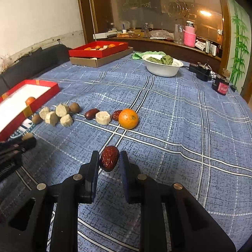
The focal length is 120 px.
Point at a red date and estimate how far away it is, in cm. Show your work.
Position in the image: (109, 158)
Edges: (104, 171), (113, 145)
Size in pixels = sqrt((113 - 104)^2 + (171 - 145)^2) = 28 px
Physical size ≈ 2.7 cm
Depth = focal length * physical size / size in pixels = 120 * 2.7 / 28 = 11.6 cm
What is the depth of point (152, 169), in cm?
14.4
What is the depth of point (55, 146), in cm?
18.8
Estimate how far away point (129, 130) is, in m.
0.198
